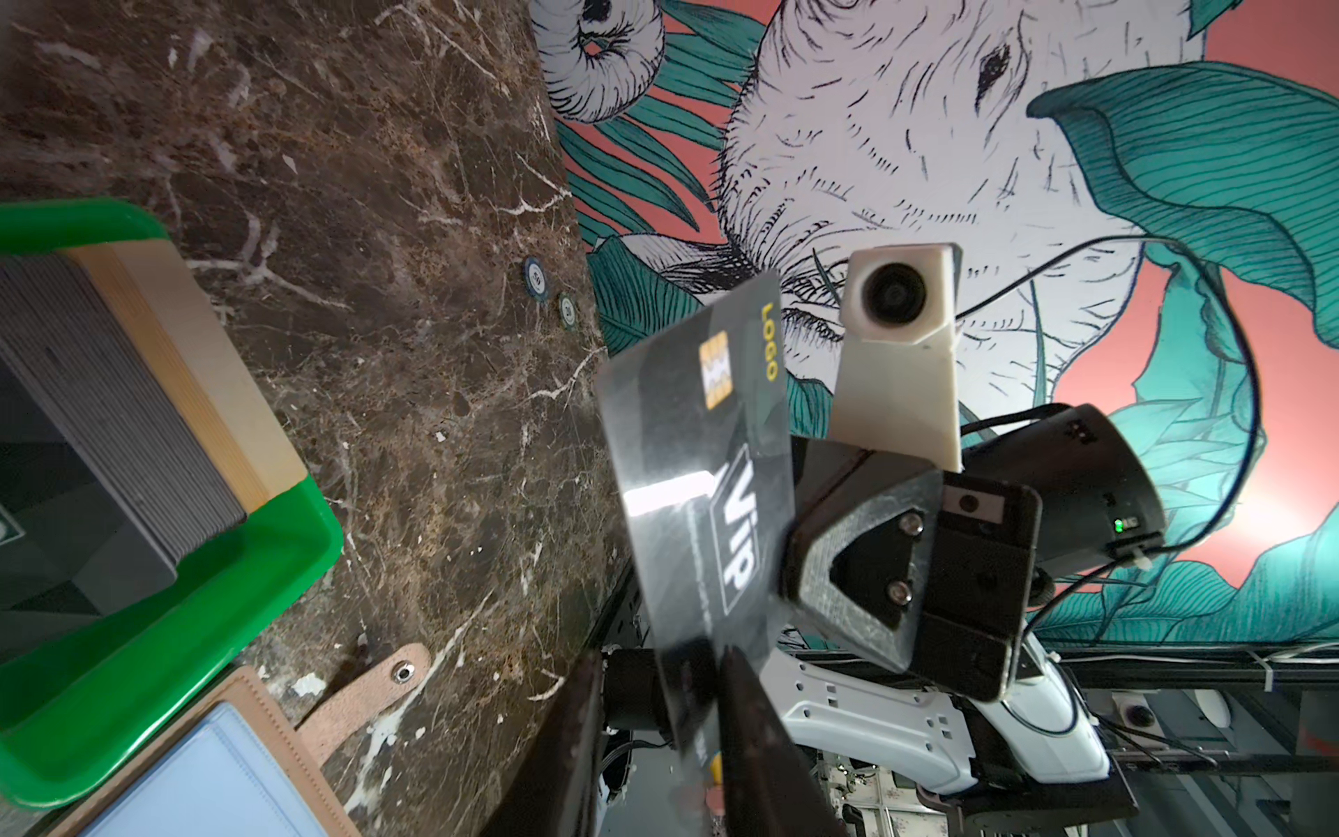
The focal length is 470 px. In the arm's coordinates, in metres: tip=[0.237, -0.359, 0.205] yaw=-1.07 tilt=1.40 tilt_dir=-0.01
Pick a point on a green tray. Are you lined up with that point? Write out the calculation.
Green tray: pixel (304, 536)
Spot straight below the gripper: (161, 695)
Offset right in the image ~ 0.028 m
Offset up in the image ~ 0.054 m
Image right, in the arm's axes = (cos(yaw), sin(yaw)) = (cos(-1.07), sin(-1.07)) = (0.480, -0.877)
Image up, in the arm's axes = (-sin(yaw), cos(yaw)) = (0.877, 0.480)
Move = offset right * image right + offset up * image up = 0.028 * (0.480, -0.877) + 0.054 * (0.877, 0.480) = (0.061, 0.001) m
Goal = tip + move = (0.237, -0.359) + (0.061, 0.001) = (0.298, -0.358) m
Distance to move = sqrt(0.061**2 + 0.001**2) = 0.061 m
Lined up (within 0.02 m)? 0.061 >= 0.02, so no
